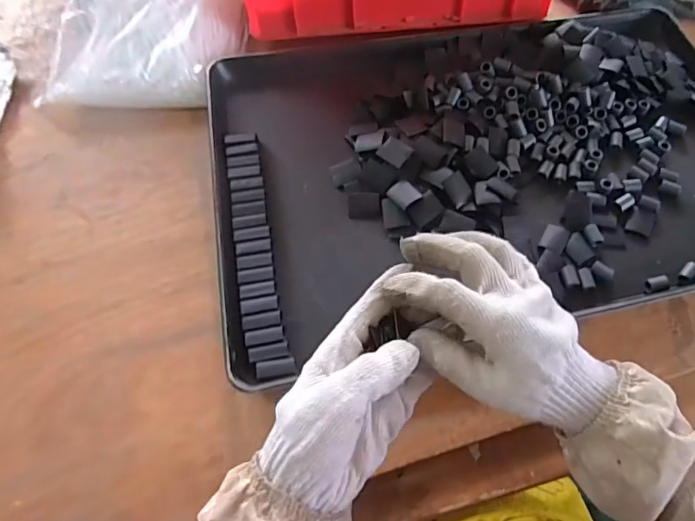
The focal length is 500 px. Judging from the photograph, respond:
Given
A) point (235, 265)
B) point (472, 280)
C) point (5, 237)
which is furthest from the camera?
point (5, 237)

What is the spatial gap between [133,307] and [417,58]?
1.346 ft

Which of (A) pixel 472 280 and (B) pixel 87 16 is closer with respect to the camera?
(A) pixel 472 280

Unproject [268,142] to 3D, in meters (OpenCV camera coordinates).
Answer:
(-0.080, -0.127, 0.559)

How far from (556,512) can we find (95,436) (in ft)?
1.383

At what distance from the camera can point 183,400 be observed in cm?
43.9

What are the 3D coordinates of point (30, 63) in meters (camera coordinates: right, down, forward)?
(-0.366, -0.234, 0.662)

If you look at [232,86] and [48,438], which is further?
[232,86]

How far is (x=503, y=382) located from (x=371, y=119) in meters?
0.348

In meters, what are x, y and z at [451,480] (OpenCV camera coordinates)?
(0.086, 0.180, 0.398)

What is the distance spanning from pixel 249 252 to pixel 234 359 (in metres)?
0.107

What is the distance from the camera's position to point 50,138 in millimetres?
602

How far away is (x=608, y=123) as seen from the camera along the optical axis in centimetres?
53.0

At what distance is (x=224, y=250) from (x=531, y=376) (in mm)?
305

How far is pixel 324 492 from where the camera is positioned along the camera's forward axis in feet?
0.957

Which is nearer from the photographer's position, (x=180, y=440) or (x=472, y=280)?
(x=472, y=280)

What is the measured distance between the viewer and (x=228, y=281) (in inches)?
18.47

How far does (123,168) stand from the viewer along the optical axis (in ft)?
1.887

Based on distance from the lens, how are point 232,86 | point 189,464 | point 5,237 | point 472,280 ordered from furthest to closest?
point 232,86 → point 5,237 → point 189,464 → point 472,280

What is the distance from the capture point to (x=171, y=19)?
61.9cm

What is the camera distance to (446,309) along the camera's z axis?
0.304 meters

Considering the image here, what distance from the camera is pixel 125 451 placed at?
0.421m

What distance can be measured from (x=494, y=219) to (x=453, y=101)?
0.163 meters
